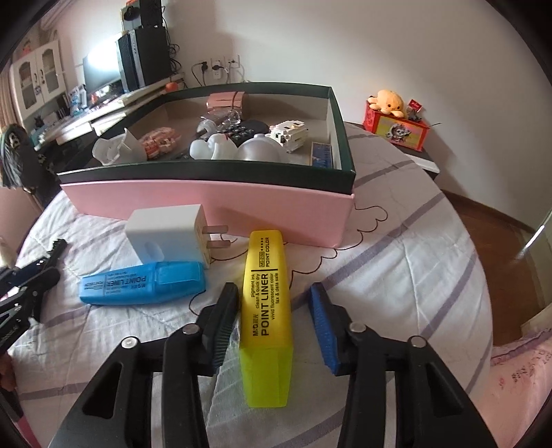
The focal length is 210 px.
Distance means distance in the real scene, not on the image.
The spot at pixel (296, 160) and the spot at pixel (245, 114) sit about 0.132 meters from each other.
The distance between the camera and the yellow marker at (266, 310) comes out to 0.096 meters.
Of the spot at pixel (245, 114) and the spot at pixel (312, 357), the one sitting further away is the spot at pixel (245, 114).
